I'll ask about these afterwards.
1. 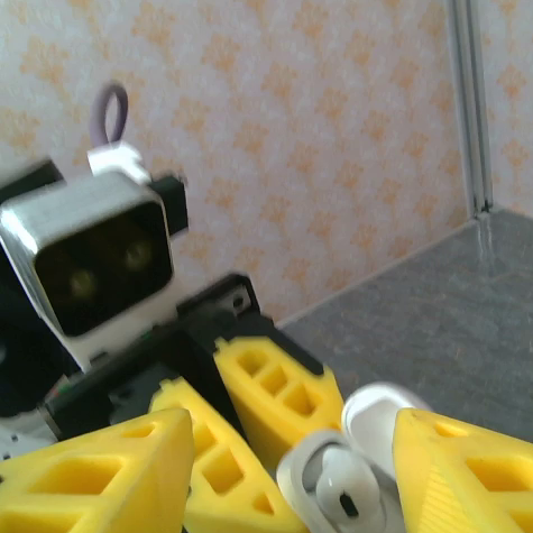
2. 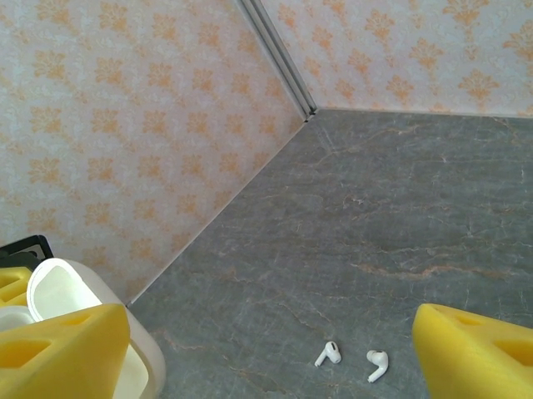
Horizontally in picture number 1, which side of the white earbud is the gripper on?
left
